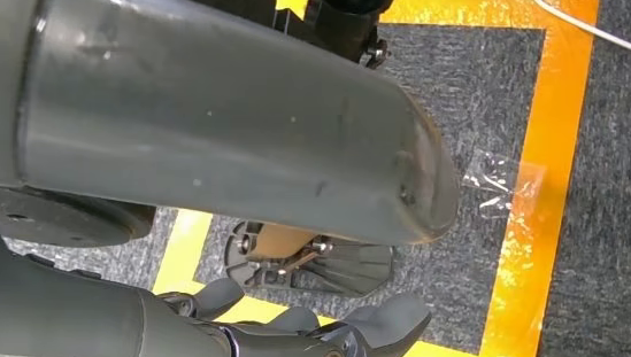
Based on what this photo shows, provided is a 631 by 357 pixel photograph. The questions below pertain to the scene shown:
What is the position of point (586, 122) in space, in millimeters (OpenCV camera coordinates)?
(380, -79, 712)

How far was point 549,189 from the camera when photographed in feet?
2.268

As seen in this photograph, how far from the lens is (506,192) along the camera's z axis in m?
0.706

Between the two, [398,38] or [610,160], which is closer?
[610,160]

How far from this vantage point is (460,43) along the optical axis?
0.810 meters

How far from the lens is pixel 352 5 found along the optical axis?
1.329 ft

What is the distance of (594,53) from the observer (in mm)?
746

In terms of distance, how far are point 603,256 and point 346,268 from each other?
0.333 m

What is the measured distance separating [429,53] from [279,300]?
46.0 cm

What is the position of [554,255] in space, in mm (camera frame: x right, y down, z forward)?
(314, 102, 660)

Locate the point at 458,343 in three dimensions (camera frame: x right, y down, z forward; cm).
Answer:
(18.7, 21.8, 65.1)

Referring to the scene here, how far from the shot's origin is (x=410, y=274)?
69.9 cm

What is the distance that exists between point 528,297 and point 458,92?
0.322 m

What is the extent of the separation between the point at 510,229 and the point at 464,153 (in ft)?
0.424

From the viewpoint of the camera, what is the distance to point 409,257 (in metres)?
0.708

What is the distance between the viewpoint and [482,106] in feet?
2.498

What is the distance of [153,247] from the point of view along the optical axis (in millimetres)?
823

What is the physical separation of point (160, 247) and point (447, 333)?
1.555 ft

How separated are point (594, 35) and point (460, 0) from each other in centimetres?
21.0
